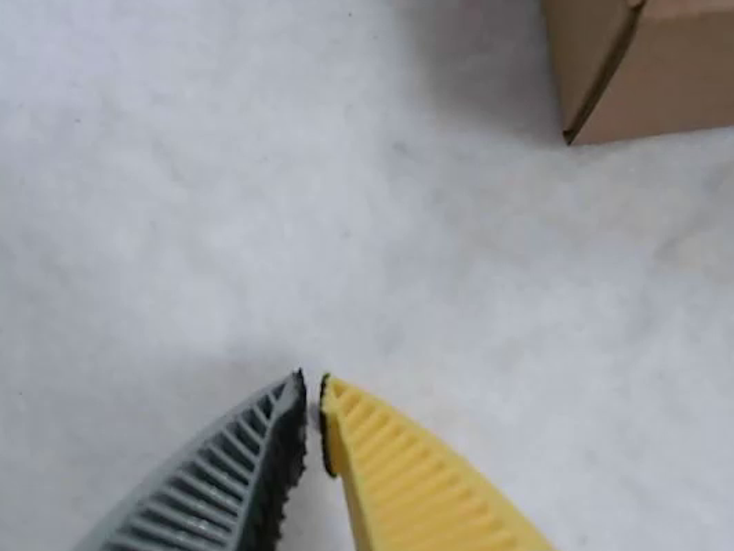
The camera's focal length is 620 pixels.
Relative to the camera, pixel (232, 337) sits at a depth of 0.158 m.
The camera is separated from the white table at pixel (184, 149) by 0.168 m.
Measured point to point, the white table at pixel (184, 149) and pixel (475, 166) are 0.078 m apart.
Pixel (475, 166) has a depth from the camera of 0.158 m.
Relative to the camera, pixel (180, 327) sits at a depth of 0.160 m.
